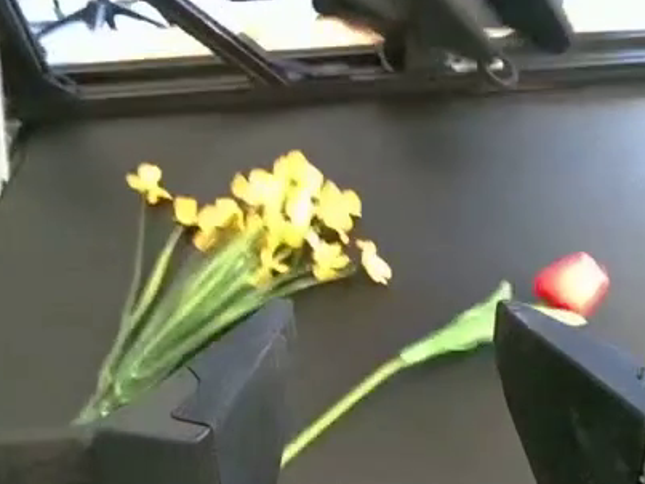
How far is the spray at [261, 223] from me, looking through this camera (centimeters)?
33.9 centimeters
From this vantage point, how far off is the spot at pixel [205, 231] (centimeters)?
35.9 centimeters
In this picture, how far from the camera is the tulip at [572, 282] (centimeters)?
28.6 centimeters
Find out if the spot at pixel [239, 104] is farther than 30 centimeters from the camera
Yes
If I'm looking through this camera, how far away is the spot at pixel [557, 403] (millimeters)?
78 millimeters
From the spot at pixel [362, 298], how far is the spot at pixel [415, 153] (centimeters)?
16.0 centimeters
